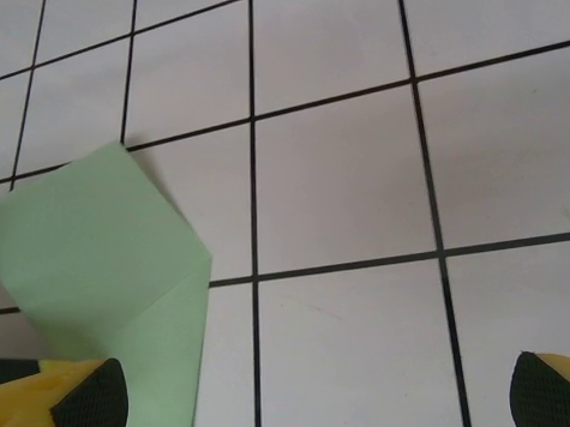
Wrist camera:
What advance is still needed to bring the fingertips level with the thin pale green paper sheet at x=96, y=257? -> Around 17.9 cm.
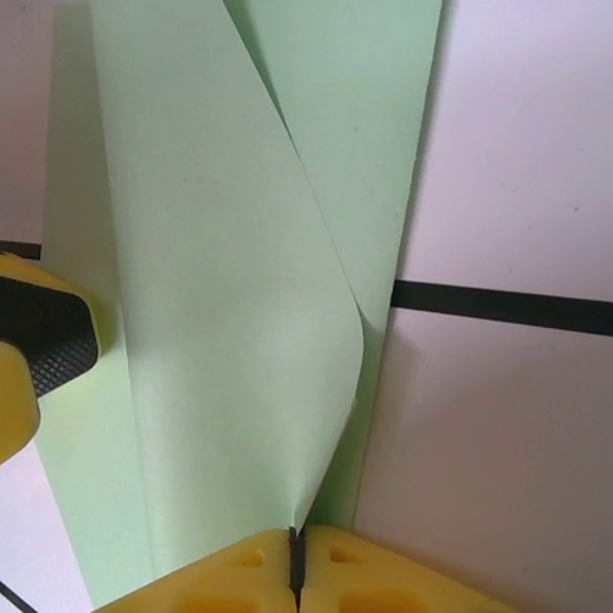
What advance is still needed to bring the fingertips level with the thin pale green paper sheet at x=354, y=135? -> Around 2.2 cm.
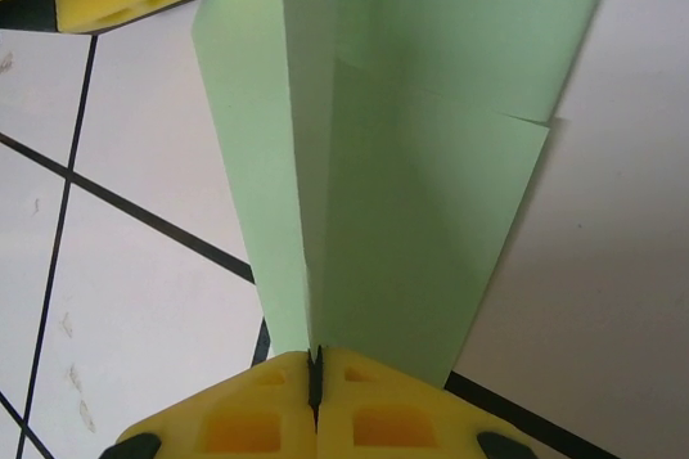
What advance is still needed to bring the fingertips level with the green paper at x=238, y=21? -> Around 6.5 cm.
